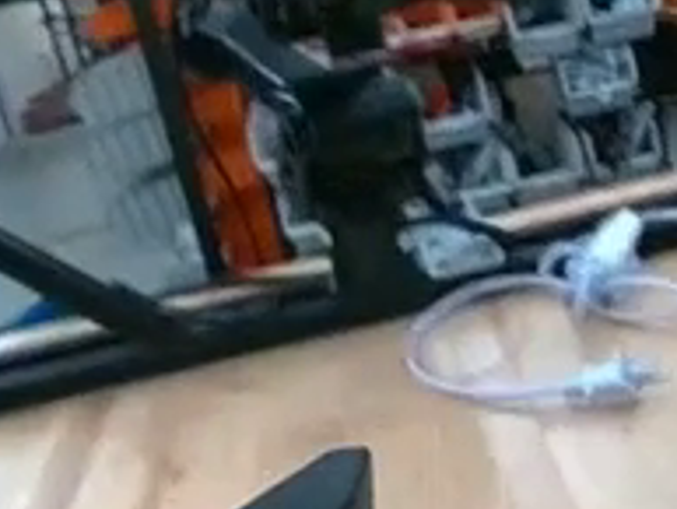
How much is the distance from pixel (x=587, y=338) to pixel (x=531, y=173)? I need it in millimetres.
1859 millimetres.
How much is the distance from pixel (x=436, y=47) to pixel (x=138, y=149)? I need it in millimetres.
909 millimetres.
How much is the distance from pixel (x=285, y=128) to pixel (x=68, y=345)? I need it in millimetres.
227 millimetres.
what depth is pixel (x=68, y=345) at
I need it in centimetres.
79.8 centimetres.
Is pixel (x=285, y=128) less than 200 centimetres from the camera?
Yes.
